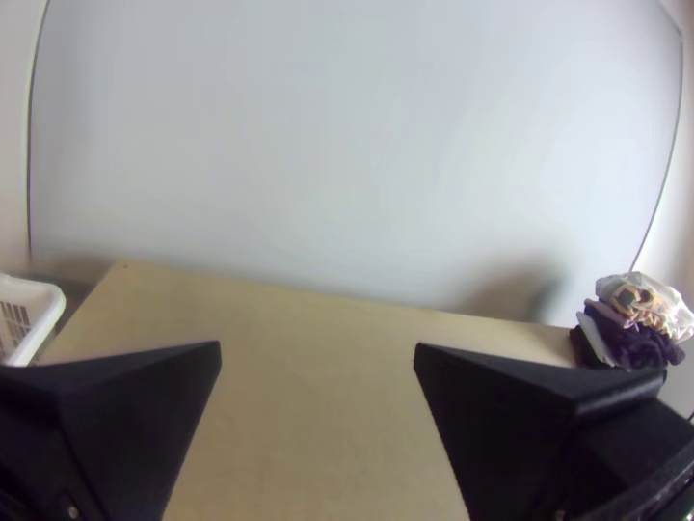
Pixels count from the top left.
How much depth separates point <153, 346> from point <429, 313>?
That's about 0.284m.
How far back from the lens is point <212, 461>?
The camera is 0.259m from point <212, 461>.
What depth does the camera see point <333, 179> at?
Approximately 0.625m.
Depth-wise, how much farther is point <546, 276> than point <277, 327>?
0.353m farther.
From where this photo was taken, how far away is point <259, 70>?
Estimated at 0.507m.
